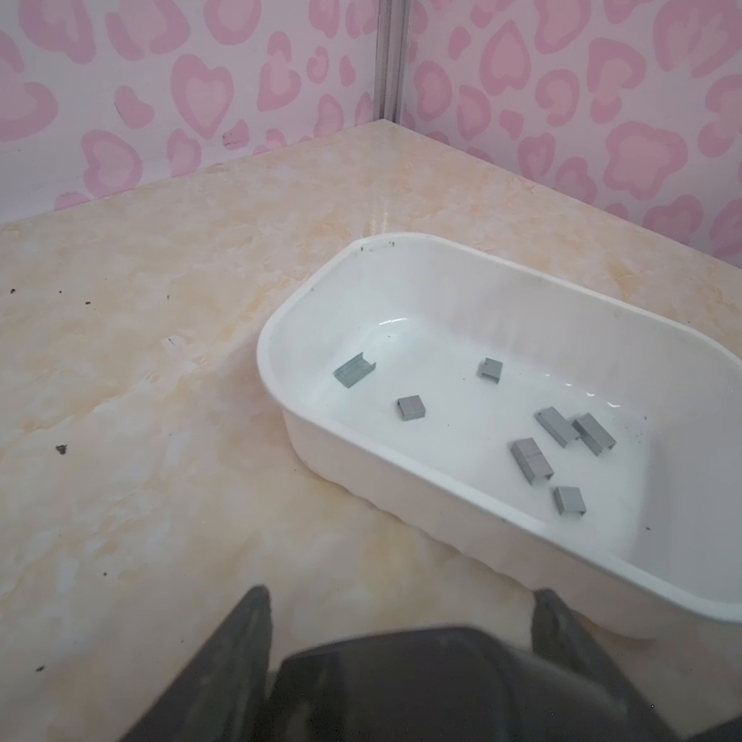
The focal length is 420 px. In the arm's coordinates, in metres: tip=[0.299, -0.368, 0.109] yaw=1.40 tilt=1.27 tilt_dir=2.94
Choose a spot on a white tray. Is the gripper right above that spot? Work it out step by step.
White tray: at (689, 534)
Spot straight below the gripper: (365, 711)
Gap right in the picture ≈ 0.162 m
Gap up in the picture ≈ 0.067 m
Picture right, in the arm's axes = (cos(yaw), sin(yaw)) = (cos(1.40), sin(1.40)) = (0.170, 0.985)
Picture up, in the arm's axes = (-sin(yaw), cos(yaw)) = (-0.985, 0.170)
Move = gap right × picture right + gap up × picture up = 0.162 × (0.170, 0.985) + 0.067 × (-0.985, 0.170) = (-0.038, 0.171) m
New position = tip + move = (0.299, -0.368) + (-0.038, 0.171) = (0.261, -0.197) m
Distance to move = √((-0.038)² + 0.171²) = 0.175 m
Lined up (within 0.02 m)? 0.175 ≥ 0.02, so no
